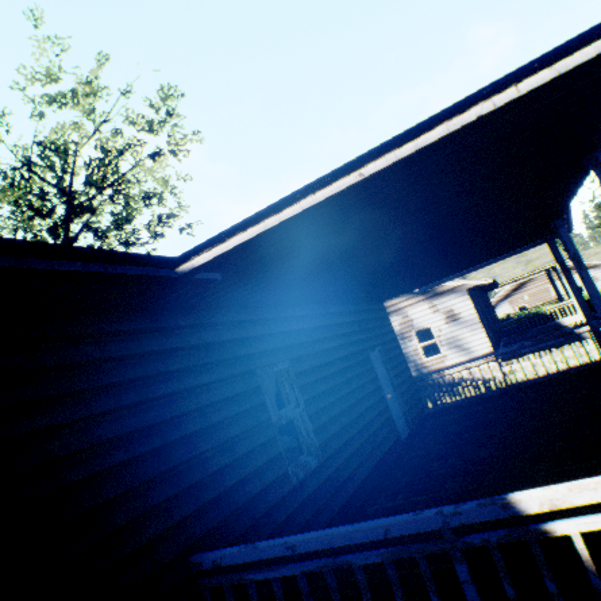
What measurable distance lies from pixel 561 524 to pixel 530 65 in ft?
9.27

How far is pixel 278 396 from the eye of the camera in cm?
1511

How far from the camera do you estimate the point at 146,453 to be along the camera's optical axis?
4.19m

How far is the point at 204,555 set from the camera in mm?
4124

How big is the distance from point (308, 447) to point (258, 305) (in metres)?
2.37

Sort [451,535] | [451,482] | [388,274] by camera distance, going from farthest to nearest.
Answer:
[388,274], [451,482], [451,535]

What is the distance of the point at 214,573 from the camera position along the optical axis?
4.39 metres

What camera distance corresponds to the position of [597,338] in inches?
437

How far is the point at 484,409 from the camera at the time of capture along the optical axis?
10.8 metres

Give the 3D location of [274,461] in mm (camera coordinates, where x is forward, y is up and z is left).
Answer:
(5860, -2080, 343)

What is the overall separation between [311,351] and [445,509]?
192 inches

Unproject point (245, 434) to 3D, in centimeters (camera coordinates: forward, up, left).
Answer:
(553, -164, 70)

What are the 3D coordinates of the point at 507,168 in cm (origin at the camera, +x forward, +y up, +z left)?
(420, 132, -205)

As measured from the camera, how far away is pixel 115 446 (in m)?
3.93

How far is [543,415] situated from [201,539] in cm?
704

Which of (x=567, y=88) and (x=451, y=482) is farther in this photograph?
(x=451, y=482)

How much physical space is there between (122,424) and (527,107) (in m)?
4.23

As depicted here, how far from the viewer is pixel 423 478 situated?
7.53 meters

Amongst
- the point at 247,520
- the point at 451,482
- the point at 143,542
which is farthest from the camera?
the point at 451,482

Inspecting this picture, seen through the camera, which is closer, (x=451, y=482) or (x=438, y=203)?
(x=438, y=203)

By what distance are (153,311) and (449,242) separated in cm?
490

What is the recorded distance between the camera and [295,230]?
3.82 meters

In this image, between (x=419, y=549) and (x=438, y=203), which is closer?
(x=419, y=549)
